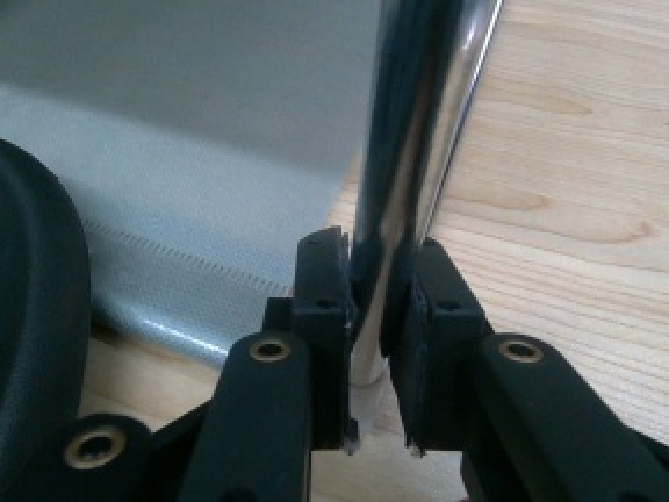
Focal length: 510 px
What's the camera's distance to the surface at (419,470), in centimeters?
Roughly 12.2 cm.
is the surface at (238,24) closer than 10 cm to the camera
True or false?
false
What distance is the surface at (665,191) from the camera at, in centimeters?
The depth is 18.1 cm.
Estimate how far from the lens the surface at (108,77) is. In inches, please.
Its depth is about 8.1 in.
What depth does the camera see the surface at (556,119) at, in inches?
It's roughly 8.0 in from the lens.
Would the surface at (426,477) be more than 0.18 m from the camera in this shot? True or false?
false
